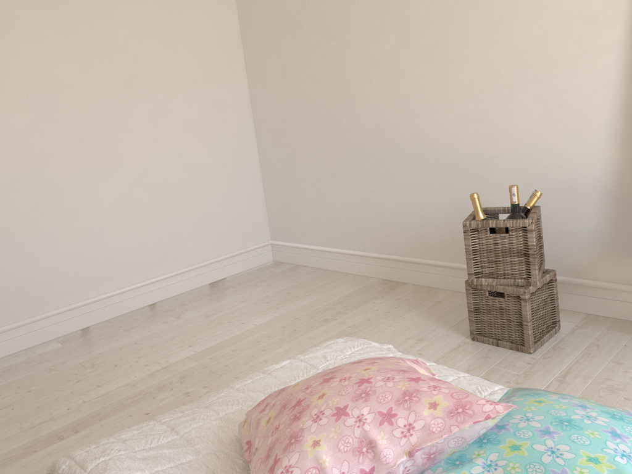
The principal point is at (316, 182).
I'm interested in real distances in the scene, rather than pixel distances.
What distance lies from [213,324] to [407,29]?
190 centimetres

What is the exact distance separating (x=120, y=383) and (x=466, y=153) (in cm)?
197

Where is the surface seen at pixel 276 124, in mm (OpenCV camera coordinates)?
(-281, -404, 3846)

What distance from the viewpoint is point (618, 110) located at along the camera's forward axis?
223 cm

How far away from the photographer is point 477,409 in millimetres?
673

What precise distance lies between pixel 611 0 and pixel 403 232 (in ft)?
5.16

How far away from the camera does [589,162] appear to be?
2353mm

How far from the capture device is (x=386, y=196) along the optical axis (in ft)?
10.6

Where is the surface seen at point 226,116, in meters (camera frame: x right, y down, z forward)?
(-0.64, -0.46, 3.87)

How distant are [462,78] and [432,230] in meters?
0.85

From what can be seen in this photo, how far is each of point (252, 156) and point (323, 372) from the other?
3236mm

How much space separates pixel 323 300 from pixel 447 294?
2.26 feet

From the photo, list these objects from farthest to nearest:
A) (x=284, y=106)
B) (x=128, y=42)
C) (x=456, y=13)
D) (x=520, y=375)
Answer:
1. (x=284, y=106)
2. (x=128, y=42)
3. (x=456, y=13)
4. (x=520, y=375)

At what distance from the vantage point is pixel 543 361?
2.09 metres

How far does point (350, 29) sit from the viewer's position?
126 inches

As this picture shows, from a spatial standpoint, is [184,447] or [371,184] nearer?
[184,447]

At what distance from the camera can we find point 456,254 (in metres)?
2.94

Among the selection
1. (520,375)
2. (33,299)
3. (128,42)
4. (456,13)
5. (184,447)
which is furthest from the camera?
(128,42)

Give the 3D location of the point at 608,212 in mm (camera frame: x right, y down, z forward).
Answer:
(1255, 130, 2333)

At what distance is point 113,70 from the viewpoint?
10.9ft

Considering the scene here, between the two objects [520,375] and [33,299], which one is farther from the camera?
[33,299]

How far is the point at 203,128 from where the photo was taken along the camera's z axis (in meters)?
3.74

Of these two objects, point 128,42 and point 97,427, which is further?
point 128,42
